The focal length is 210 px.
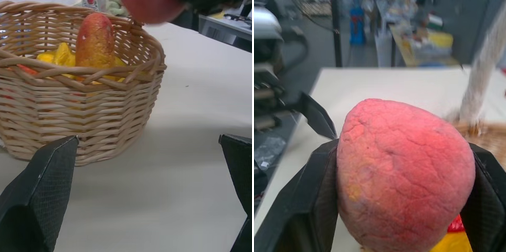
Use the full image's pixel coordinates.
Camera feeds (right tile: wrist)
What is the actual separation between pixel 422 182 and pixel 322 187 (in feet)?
0.098

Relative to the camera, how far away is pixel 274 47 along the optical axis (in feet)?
0.572

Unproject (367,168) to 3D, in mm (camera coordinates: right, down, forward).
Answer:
(-4, 13, 65)

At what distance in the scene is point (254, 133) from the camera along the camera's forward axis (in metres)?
0.191

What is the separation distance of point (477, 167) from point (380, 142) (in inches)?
1.34

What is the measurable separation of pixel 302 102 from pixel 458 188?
0.191m

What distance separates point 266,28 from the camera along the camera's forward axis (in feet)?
0.536

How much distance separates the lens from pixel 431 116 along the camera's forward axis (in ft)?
0.262

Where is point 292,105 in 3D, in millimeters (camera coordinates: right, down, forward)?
(-89, -21, 210)

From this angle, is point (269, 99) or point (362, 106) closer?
point (362, 106)

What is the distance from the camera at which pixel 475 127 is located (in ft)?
0.689

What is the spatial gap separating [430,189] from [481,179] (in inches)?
0.72

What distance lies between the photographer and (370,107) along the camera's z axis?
83 millimetres

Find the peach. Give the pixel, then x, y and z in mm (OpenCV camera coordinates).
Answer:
(405, 173), at (7, 14, 62)

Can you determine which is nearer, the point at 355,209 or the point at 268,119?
the point at 355,209

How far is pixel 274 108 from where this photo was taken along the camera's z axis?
0.195 meters

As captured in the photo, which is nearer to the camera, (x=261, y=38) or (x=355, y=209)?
(x=355, y=209)

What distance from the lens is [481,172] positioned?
0.067 meters
